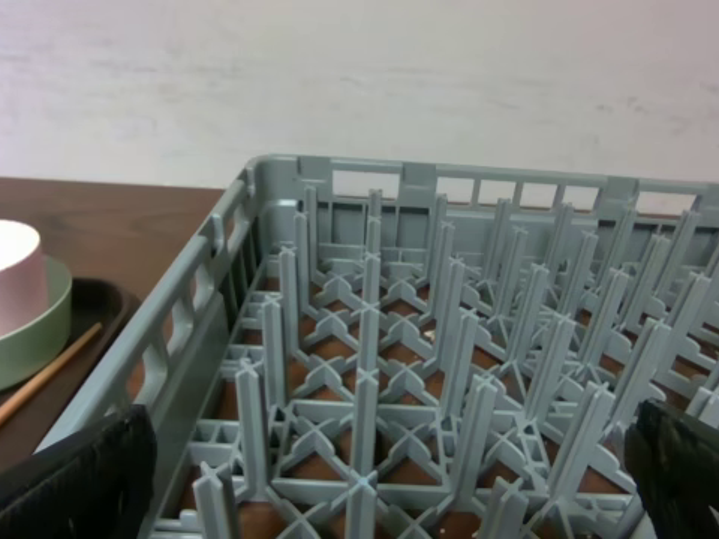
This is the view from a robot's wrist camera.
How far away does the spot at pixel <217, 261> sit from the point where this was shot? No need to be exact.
32 cm
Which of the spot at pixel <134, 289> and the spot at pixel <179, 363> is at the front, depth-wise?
the spot at pixel <179, 363>
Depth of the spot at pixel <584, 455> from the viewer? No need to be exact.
23 cm
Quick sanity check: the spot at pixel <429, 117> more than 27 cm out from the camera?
yep
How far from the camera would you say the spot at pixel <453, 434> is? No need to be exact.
28 cm
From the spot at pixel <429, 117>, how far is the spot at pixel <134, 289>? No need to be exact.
37 cm
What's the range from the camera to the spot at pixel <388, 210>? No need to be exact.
45 cm
